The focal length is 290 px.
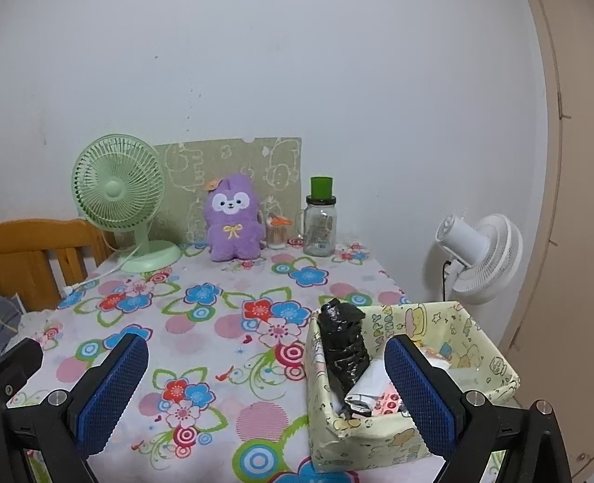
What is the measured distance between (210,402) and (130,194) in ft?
1.41

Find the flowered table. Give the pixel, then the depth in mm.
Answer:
(194,318), 444 mm

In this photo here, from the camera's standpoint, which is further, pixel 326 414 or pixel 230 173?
pixel 230 173

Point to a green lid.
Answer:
(321, 187)

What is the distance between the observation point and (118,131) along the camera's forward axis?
24.97 inches

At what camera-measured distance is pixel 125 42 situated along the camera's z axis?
0.55m

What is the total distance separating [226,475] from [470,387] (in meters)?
0.27

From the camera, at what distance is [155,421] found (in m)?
0.25

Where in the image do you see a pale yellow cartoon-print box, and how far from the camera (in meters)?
(370, 441), 0.168 meters

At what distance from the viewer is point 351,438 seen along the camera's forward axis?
165mm

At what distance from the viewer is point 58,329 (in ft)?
1.19

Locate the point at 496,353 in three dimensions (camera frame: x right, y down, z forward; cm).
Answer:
(21.0, 11.0, 22.6)

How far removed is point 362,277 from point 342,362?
1.101 ft

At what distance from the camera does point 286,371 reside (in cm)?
34.3

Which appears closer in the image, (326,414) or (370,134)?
(326,414)

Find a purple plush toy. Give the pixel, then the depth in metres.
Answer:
(232, 219), 0.655 metres

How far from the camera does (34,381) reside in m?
0.24

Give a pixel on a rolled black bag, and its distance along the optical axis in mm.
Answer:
(345, 348), 273 mm

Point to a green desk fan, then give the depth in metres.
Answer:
(119,197), 0.490 metres

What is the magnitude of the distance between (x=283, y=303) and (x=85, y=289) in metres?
0.44

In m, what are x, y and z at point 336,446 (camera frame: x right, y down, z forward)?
(0.034, 0.150, 0.172)

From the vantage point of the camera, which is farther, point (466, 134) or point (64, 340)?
point (466, 134)

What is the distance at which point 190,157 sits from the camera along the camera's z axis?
70.2 centimetres
